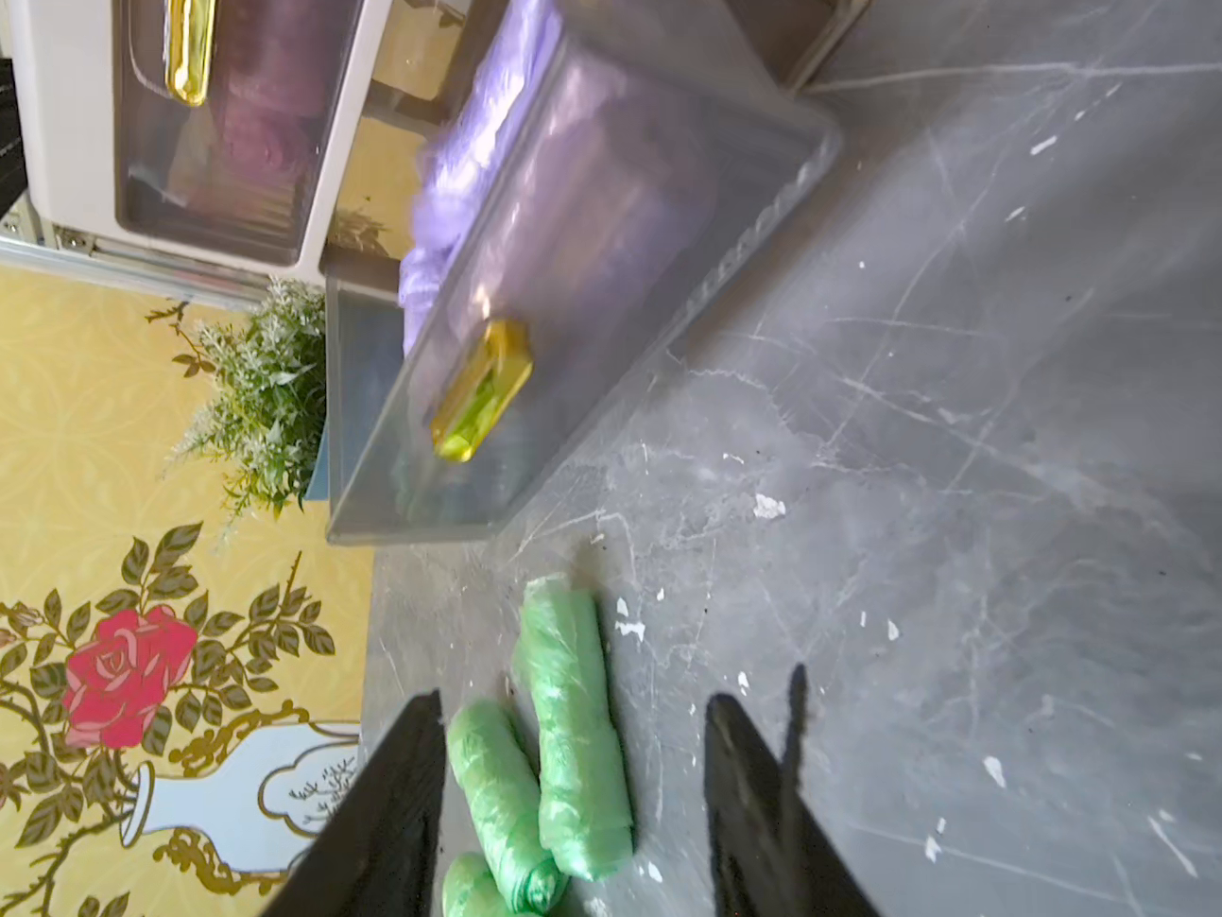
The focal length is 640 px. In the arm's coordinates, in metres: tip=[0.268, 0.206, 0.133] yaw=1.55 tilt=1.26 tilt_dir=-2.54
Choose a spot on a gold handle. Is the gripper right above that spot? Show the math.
Gold handle: pixel (476, 398)
Going straight down, the gripper lands at: (1042, 711)
Gap right in the picture ≈ -0.065 m
Gap up in the picture ≈ 0.073 m
Picture right, in the arm's axes = (cos(yaw), sin(yaw)) = (cos(1.55), sin(1.55)) = (0.021, 1.000)
Picture up, in the arm's axes = (-sin(yaw), cos(yaw)) = (-1.000, 0.021)
Move = gap right × picture right + gap up × picture up = -0.065 × (0.021, 1.000) + 0.073 × (-1.000, 0.021) = (-0.074, -0.063) m
Goal = tip + move = (0.268, 0.206) + (-0.074, -0.063) = (0.194, 0.143) m
Distance to move = √((-0.074)² + (-0.063)²) = 0.097 m
Lined up (within 0.02 m)? 0.097 ≥ 0.02, so no
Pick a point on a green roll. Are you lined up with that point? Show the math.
Green roll: pixel (583, 807)
Going straight down, the gripper lands at: (1042, 711)
Gap right in the picture ≈ -0.167 m
Gap up in the picture ≈ -0.039 m
Picture right, in the arm's axes = (cos(yaw), sin(yaw)) = (cos(1.55), sin(1.55)) = (0.021, 1.000)
Picture up, in the arm's axes = (-sin(yaw), cos(yaw)) = (-1.000, 0.021)
Move = gap right × picture right + gap up × picture up = -0.167 × (0.021, 1.000) + (-0.039) × (-1.000, 0.021) = (0.035, -0.168) m
Goal = tip + move = (0.268, 0.206) + (0.035, -0.168) = (0.303, 0.038) m
Distance to move = √(0.035² + (-0.168)²) = 0.172 m
Lined up (within 0.02 m)? 0.172 ≥ 0.02, so no
